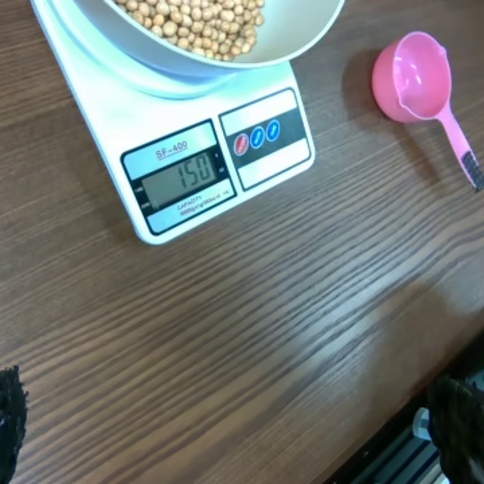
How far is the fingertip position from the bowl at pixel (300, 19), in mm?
223
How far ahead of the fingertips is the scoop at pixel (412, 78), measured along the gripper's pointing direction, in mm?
345
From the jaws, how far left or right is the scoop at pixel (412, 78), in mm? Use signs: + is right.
156
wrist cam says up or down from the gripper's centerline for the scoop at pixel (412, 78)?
up
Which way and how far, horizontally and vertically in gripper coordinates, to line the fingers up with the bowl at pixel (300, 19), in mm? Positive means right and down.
(36, -78)
